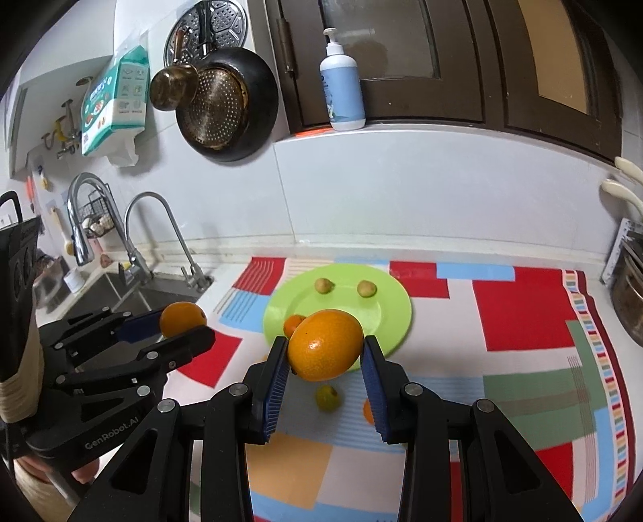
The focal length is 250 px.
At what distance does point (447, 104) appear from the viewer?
30.6 cm

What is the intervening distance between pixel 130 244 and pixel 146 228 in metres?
0.09

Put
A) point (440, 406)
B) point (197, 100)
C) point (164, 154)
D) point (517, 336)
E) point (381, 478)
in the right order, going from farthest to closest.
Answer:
1. point (164, 154)
2. point (197, 100)
3. point (517, 336)
4. point (381, 478)
5. point (440, 406)

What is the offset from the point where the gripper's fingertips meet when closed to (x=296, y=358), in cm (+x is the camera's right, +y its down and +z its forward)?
(-1.3, -0.1, -2.7)

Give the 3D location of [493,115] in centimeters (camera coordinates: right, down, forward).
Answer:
(29.0, -27.7, 28.5)

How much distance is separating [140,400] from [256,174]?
42.7 cm

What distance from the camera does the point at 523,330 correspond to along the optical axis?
27.3 centimetres

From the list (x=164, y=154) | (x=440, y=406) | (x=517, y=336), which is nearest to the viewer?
(x=440, y=406)

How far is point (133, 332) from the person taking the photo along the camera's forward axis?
0.421ft

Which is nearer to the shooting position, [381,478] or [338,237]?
[381,478]

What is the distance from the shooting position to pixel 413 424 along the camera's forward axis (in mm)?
60

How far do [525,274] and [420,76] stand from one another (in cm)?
39.8

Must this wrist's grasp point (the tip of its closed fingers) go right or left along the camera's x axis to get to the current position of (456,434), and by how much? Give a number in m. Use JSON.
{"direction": "right", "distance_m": 0.040}

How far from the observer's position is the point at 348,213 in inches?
16.62

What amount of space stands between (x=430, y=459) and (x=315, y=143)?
40.9 centimetres

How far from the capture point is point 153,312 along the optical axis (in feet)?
0.46

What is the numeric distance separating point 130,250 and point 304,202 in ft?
1.73

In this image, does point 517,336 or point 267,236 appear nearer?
point 517,336

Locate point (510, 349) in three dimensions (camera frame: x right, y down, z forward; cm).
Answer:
(25.3, 10.1, 25.7)

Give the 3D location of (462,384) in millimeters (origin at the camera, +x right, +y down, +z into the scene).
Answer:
(163, 130, 241)

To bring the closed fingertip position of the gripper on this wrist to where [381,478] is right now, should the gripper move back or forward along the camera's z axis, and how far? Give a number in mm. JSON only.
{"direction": "forward", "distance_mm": 48}

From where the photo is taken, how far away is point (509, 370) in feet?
0.77

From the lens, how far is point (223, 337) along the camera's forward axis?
36.5 centimetres

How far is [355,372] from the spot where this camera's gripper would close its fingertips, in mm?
182

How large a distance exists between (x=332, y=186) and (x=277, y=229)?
0.494 ft

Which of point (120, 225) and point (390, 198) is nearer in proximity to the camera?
point (390, 198)

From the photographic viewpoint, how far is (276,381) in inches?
3.26
